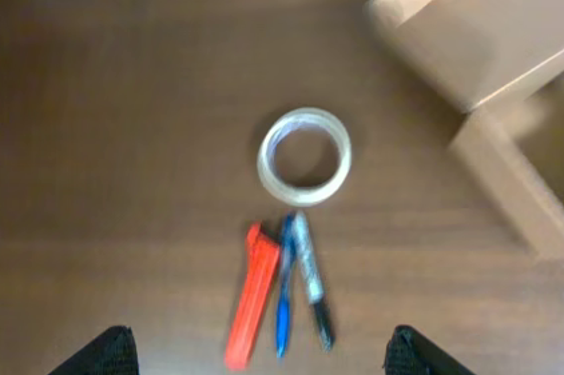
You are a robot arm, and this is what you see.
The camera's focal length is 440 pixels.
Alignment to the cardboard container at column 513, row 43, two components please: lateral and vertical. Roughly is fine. Right: 8 inches; up: 1 inch.
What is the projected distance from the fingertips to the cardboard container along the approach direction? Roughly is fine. 12 inches.
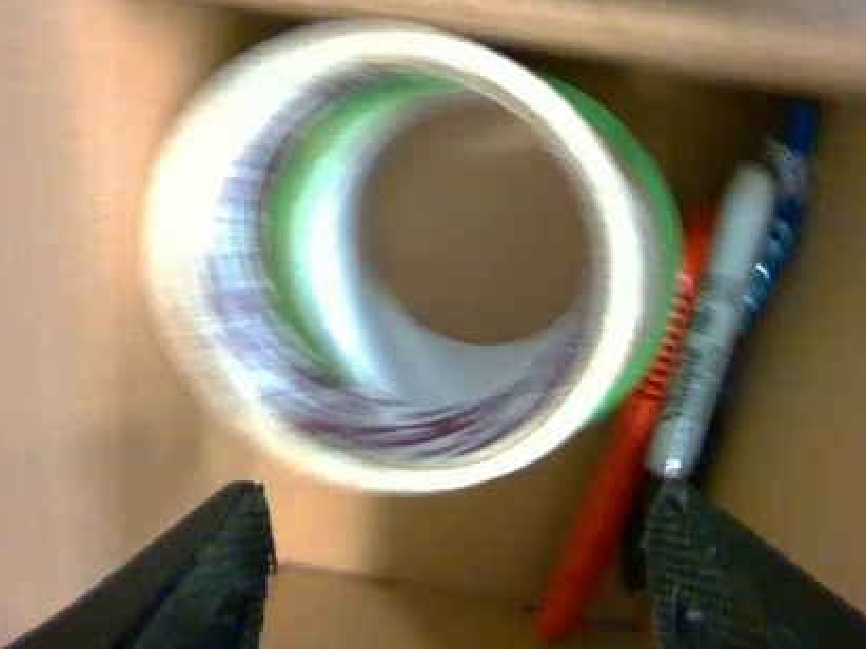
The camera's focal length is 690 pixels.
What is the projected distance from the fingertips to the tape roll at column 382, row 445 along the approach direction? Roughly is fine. 2 inches.
